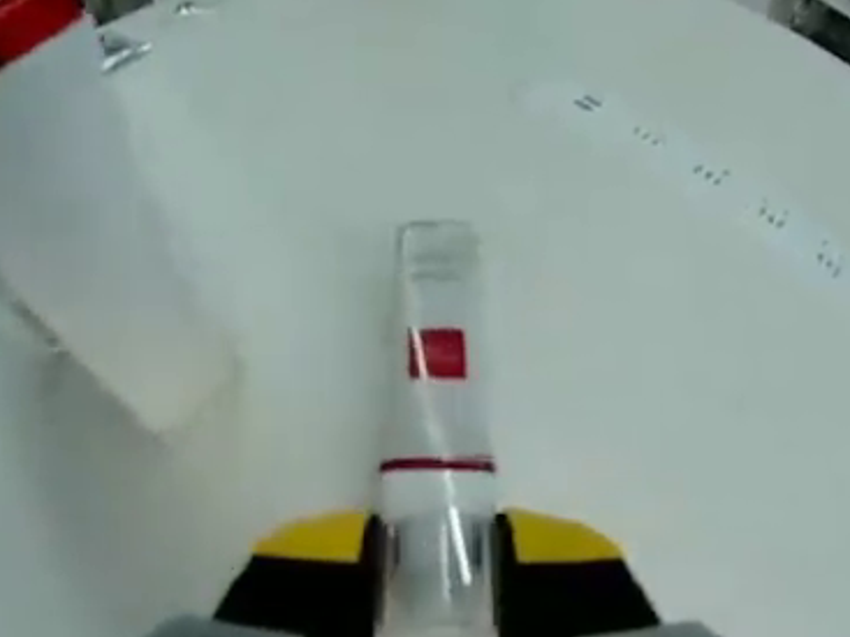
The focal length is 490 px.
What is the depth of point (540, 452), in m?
0.140
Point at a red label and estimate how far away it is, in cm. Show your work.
Pixel: (434, 350)
Opposite edges: (408, 353), (466, 353)
Span in the image = 466 − 408 = 58 px
Real span ≈ 1.6 cm
Distance = focal length × real span / span in the image = 490 × 1.6 / 58 = 13.5 cm
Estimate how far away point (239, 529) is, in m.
0.121
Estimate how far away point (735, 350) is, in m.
0.163
